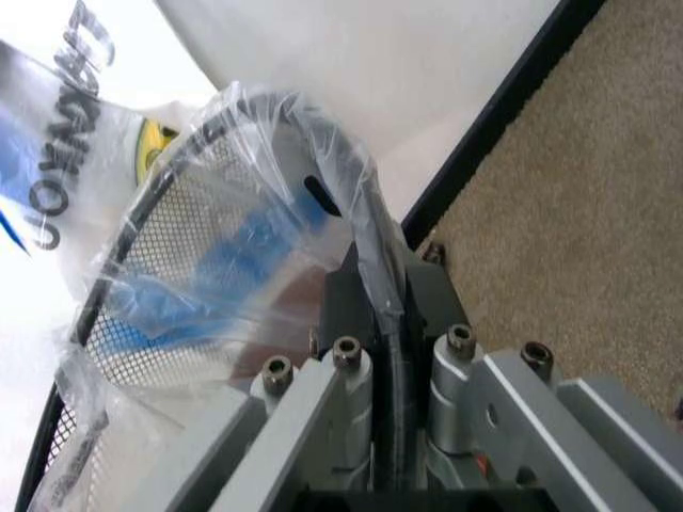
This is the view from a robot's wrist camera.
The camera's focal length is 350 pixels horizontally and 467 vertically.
I need to know: is the point at (179,94) nearer the camera than the point at (539,323) is?
yes
Work out which of the point at (365,131) and the point at (639,364) is closer to the camera.
point at (639,364)
Which of these is closer to the viewer: the point at (138,266) or the point at (523,202)?
point at (138,266)
Between the point at (539,323) and the point at (365,131), what's the distance in centimetres?
26.8
Could you estimate how far the point at (95,304) is from the camera in centimetres?
20.4
If you stretched a string from the point at (179,94) straight to the point at (523,202), how long would it be in centimetres?
40.8
